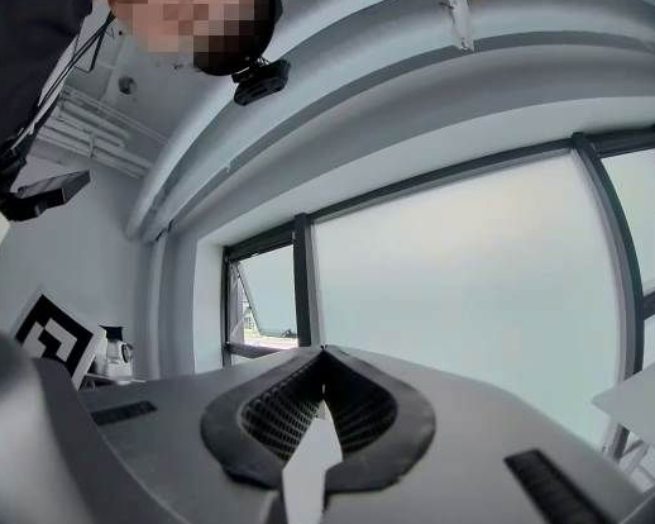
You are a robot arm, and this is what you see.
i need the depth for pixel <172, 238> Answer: Around 171.3 cm.
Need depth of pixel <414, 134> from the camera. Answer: That's 59.3 cm.
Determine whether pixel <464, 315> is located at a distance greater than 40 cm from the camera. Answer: Yep
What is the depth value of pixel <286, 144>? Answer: Depth: 86.8 cm.
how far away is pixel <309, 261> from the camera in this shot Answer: Looks like 110.3 cm.
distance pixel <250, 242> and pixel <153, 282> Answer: About 116.1 cm apart.
